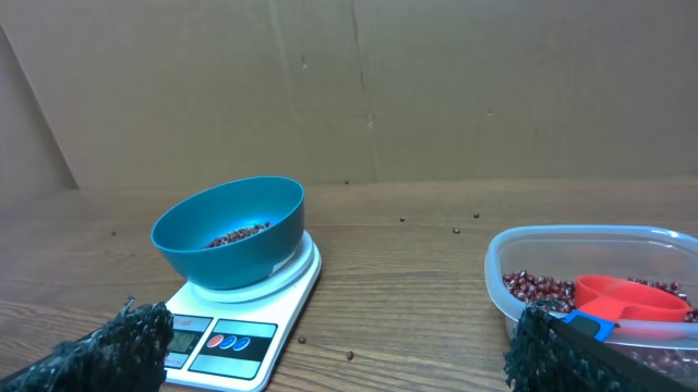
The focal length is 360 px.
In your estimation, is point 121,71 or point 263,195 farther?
point 121,71

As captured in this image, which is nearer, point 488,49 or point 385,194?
point 488,49

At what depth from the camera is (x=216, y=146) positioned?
72.6 cm

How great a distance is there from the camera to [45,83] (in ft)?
2.594

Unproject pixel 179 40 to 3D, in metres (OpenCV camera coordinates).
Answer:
(-0.305, -0.282, 0.644)

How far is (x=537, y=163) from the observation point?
1.817 ft

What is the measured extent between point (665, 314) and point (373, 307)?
0.229 metres

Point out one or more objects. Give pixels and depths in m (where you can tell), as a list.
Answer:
- bowl [228, 231]: 0.464 m
- scale [236, 333]: 0.333 m
- red scoop [630, 296]
- clear plastic tub [545, 252]

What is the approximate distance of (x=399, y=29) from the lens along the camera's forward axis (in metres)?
0.529

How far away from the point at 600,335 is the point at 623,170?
0.440 m

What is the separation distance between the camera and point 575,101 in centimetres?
50.2

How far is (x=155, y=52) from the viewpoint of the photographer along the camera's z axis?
0.671 meters

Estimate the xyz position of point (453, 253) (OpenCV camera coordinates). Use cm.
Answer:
(12.9, 7.1, 42.6)

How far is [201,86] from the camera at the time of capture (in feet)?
2.209

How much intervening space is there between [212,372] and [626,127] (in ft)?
1.973

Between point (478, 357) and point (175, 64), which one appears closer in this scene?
point (478, 357)

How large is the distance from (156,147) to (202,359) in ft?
1.962

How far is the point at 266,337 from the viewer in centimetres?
32.3
